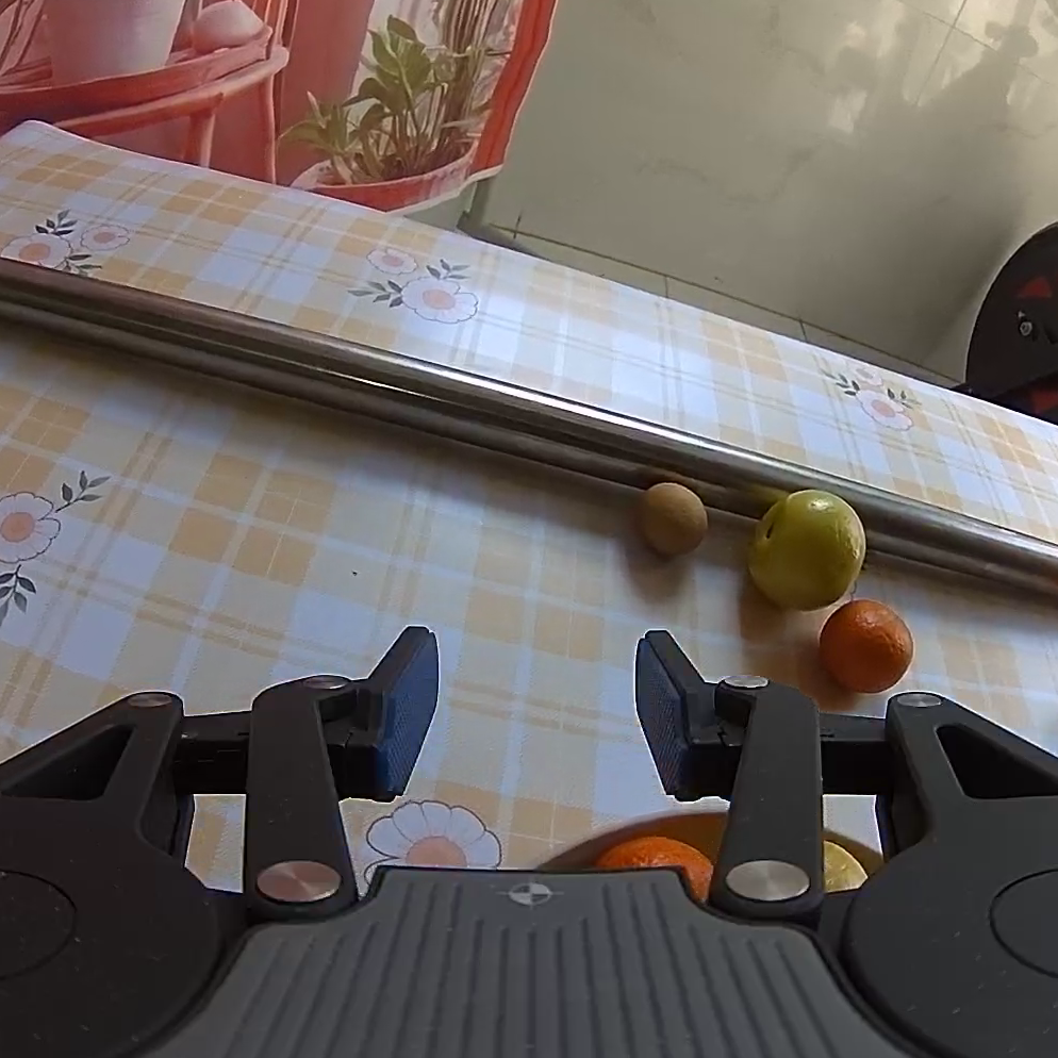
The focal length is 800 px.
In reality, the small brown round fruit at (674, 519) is 27 millimetres wide.
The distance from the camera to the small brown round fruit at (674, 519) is 301 millimetres.
